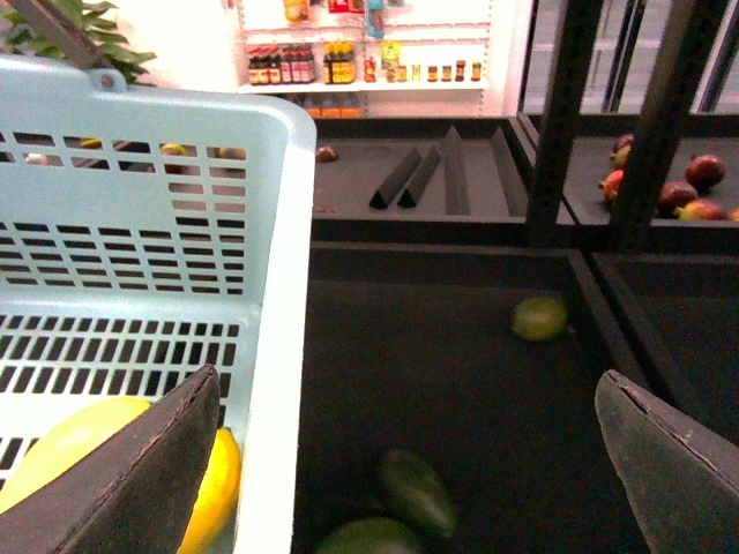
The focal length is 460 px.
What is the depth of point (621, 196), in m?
0.761
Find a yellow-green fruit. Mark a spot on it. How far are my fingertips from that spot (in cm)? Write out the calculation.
Where the fingertips would meet: at (406, 385), depth ≈ 10.0 cm
Yellow-green fruit: at (540, 319), depth ≈ 69.2 cm
Ahead = object depth − fingertip depth = 69.2 − 10.0 = 59.2 cm
Right of the fingertips ≈ 25.0 cm
Down from the fingertips ≈ 3.3 cm
Distance = √(ahead² + right² + down²) = √(59.2² + 25.0² + 3.3²) = 64.3 cm
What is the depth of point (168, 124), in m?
0.284
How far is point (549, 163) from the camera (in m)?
0.737
